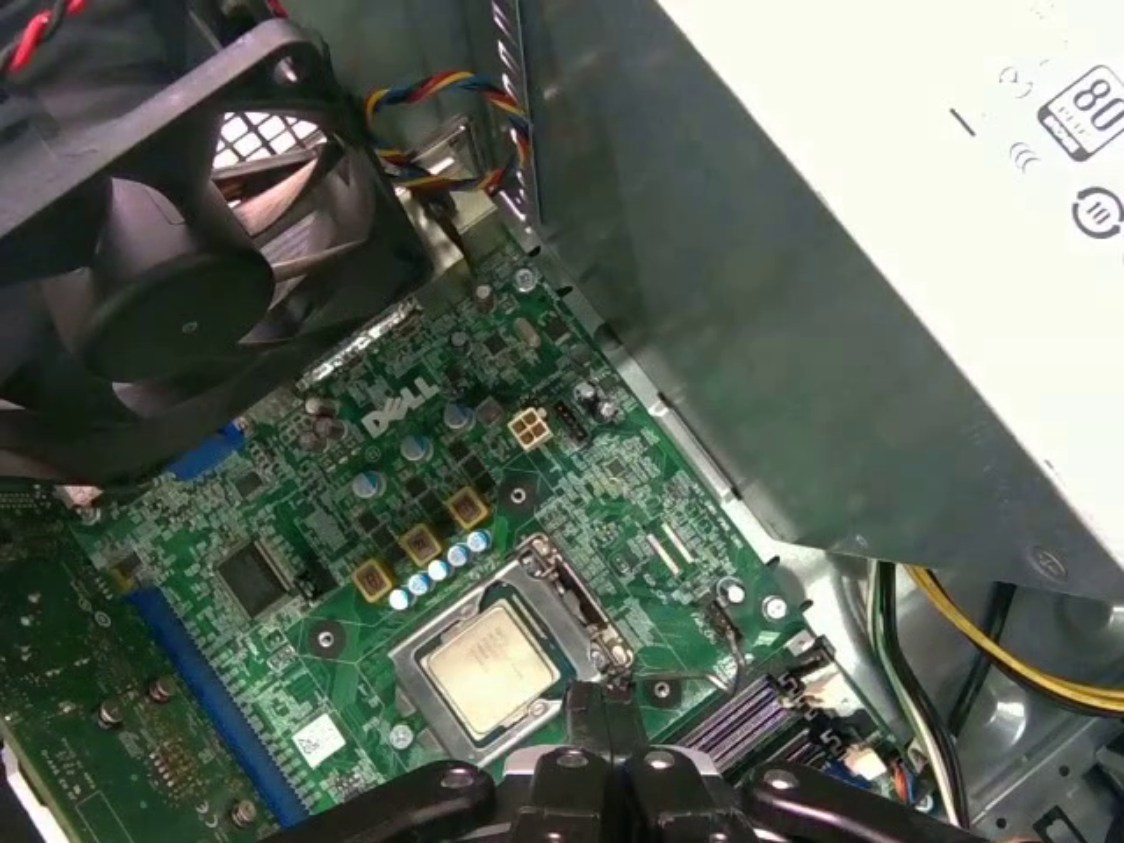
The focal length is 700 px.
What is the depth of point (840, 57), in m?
0.088
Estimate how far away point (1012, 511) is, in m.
0.094
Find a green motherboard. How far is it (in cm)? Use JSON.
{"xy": [450, 525], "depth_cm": 22.1}
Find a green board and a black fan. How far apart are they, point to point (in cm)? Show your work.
Green board: pixel (610, 487), depth ≈ 22.3 cm
Black fan: pixel (169, 288), depth ≈ 11.8 cm
Offset across the image ≈ 9.3 cm
Depth offset = 22.3 − 11.8 = 10.5 cm
Total distance = √(offset across the image² + depth offset²) = √(9.3² + 10.5²) = 14.0 cm
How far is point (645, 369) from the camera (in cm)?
23.3
